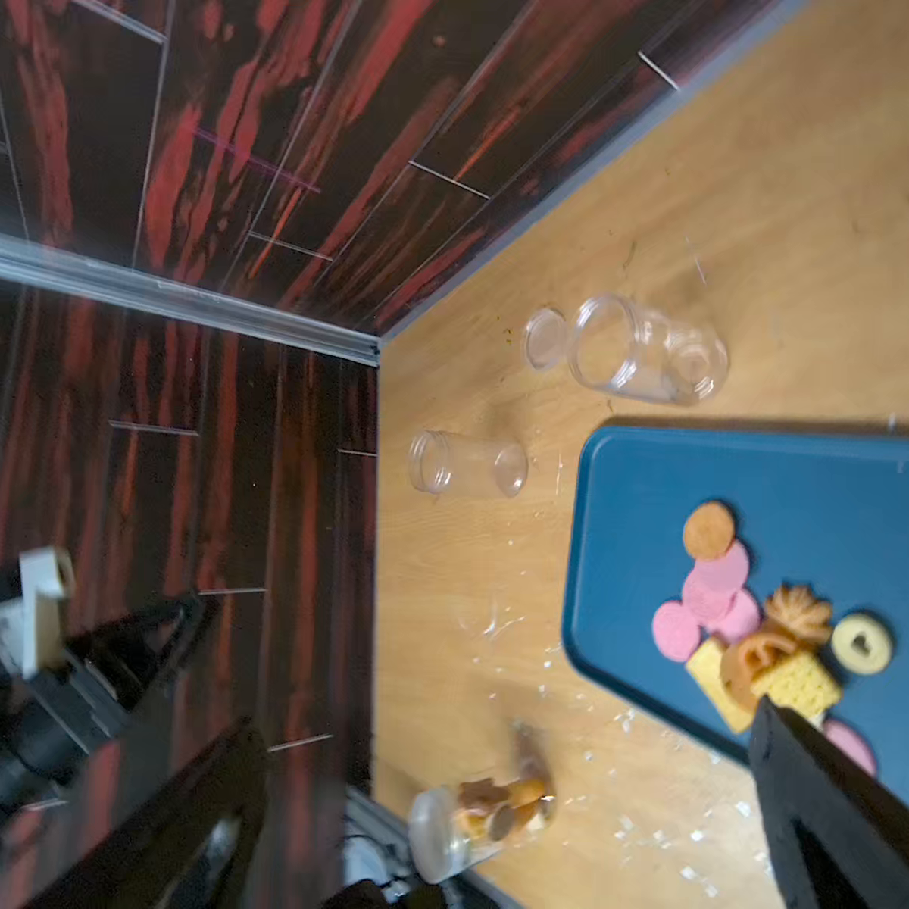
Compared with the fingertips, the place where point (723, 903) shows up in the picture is lower.
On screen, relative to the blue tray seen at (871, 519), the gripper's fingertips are lower.
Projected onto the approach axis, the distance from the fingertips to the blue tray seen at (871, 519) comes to 20.6 centimetres.
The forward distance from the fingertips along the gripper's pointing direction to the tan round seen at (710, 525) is 26.7 centimetres.
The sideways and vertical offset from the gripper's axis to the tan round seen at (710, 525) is 15.6 centimetres right and 13.6 centimetres down.
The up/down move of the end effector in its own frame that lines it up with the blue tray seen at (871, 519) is 9.0 centimetres down.
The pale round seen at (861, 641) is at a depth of 31.2 centimetres.
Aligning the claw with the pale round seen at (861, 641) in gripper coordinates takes 21.7 centimetres right and 15.0 centimetres down.
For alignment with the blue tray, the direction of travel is right.
